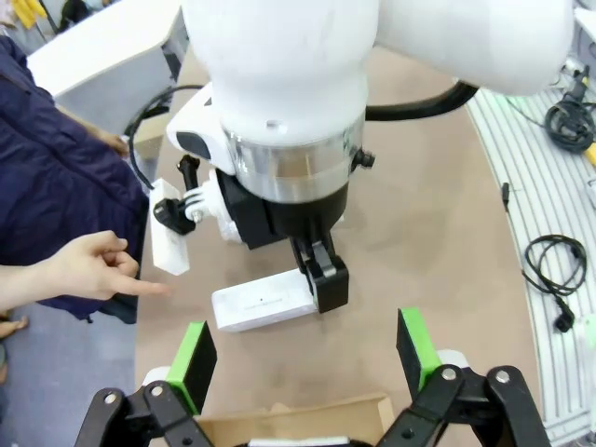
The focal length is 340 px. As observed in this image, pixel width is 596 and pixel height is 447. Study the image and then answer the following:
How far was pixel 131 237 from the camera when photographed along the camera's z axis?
648 millimetres

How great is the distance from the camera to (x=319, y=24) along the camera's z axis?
111mm

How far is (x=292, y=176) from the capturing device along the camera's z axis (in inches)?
7.19

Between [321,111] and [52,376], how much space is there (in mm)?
2117

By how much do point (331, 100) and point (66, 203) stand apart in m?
0.535

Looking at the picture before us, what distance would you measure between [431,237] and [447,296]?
9.0cm

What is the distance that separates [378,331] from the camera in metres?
0.430

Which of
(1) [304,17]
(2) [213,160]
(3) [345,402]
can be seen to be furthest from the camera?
(3) [345,402]

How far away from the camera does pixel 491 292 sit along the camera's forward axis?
42.1cm

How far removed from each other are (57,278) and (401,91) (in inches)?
25.00

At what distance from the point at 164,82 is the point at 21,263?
2.167 m

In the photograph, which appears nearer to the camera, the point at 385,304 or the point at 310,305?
the point at 310,305

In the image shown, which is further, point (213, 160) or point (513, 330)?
point (513, 330)

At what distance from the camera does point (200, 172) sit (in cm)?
58.3

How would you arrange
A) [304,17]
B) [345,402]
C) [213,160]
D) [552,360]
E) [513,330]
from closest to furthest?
[304,17] < [213,160] < [345,402] < [513,330] < [552,360]

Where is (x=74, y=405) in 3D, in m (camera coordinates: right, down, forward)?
(-1.212, 0.943, 1.340)

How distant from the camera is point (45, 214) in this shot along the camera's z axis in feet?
1.444

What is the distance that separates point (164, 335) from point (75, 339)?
1.507 m

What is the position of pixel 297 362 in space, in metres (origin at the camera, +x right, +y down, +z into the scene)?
(-0.006, 0.179, 0.431)

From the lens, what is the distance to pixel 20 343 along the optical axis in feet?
5.045

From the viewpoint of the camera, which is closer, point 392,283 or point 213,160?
point 213,160

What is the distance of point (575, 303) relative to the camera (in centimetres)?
49.4

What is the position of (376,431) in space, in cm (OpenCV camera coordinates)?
(9.7, 26.2, 37.6)
